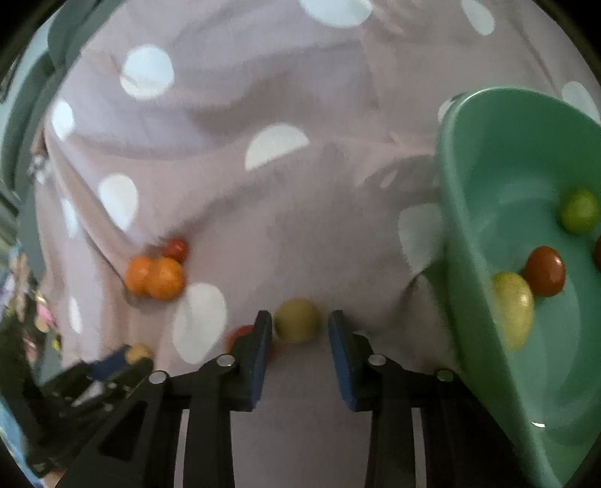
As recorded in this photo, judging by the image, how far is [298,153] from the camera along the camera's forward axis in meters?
0.178

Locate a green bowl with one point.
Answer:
(473, 225)

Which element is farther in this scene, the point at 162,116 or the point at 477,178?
the point at 162,116

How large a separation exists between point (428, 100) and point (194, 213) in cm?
26.9

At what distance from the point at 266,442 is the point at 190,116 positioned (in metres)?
0.279

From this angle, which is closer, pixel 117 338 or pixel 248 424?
pixel 248 424

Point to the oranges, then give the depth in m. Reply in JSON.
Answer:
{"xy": [156, 277], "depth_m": 0.183}

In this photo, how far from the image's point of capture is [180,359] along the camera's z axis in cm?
16.1

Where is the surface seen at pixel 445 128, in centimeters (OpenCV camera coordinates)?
(5.4, -4.7, 6.3)

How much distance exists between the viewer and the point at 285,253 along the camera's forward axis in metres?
0.161

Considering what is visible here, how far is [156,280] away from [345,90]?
25.5 cm

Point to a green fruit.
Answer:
(580,210)

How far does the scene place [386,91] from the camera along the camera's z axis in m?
0.177

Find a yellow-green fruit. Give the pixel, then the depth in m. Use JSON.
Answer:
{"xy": [298, 320], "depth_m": 0.112}

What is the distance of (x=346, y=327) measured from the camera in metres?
0.098

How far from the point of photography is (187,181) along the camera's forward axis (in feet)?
0.716

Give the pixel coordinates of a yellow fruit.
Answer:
[513, 310]

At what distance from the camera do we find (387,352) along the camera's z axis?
0.284ft

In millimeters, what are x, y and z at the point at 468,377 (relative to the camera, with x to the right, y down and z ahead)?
(57, 41, 55)

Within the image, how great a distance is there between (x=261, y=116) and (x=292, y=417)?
0.818 ft

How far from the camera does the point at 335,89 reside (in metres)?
0.181

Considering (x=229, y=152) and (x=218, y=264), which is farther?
(x=229, y=152)

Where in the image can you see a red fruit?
[545,271]
